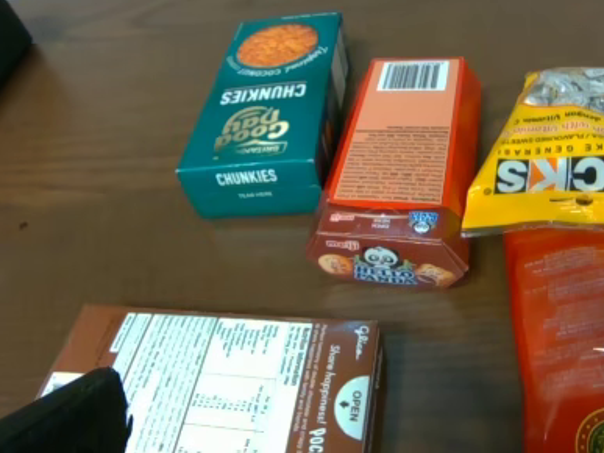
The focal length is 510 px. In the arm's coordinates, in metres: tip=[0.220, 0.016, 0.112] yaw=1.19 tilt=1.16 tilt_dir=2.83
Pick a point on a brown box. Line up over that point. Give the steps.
Brown box: pixel (387, 239)
Going straight down, the gripper lands: below the image
Error right in the image ~ -0.003 m
Error up in the image ~ 0.112 m
Image right, in the arm's axes = (cos(yaw), sin(yaw)) = (cos(1.19), sin(1.19)) = (0.372, 0.928)
Image up, in the arm's axes = (-sin(yaw), cos(yaw)) = (-0.928, 0.372)
Move = error right * image right + error up * image up = -0.003 * (0.372, 0.928) + 0.112 * (-0.928, 0.372) = (-0.105, 0.039) m
Goal = tip + move = (0.220, 0.016) + (-0.105, 0.039) = (0.115, 0.055) m
Length of the move = sqrt((-0.105)**2 + 0.039**2) = 0.112 m
Lined up to begin with (within 0.02 m)? 0.112 >= 0.02, so no
